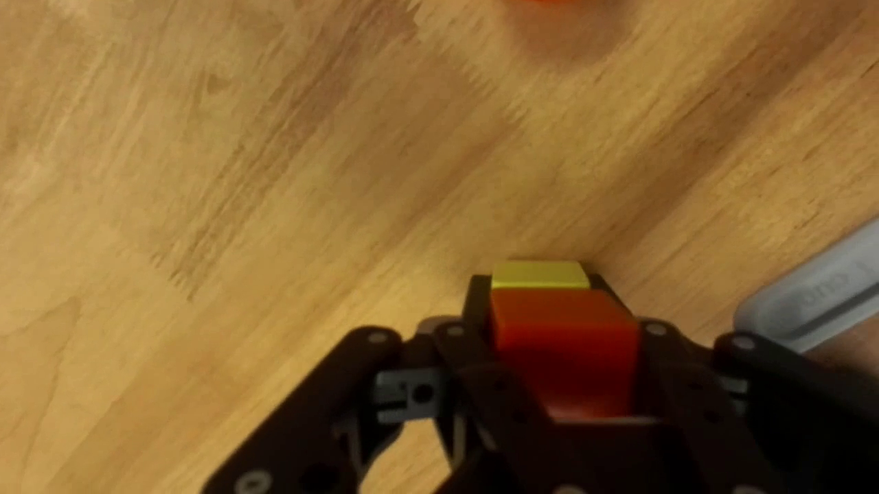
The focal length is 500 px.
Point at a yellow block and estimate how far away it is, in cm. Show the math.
Pixel: (540, 274)
Endpoints: (491, 275), (586, 274)
Size in the image = √((586 − 491)² + (275 − 274)²) = 95 px
Actual size ≈ 2.9 cm
Depth = focal length × actual size ÷ size in the image = 500 × 2.9 ÷ 95 = 15.3 cm
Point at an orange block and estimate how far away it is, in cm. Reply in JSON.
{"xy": [565, 350], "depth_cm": 12.3}
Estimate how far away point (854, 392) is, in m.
0.103
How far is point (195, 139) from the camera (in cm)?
17.8
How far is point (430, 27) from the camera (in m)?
0.161
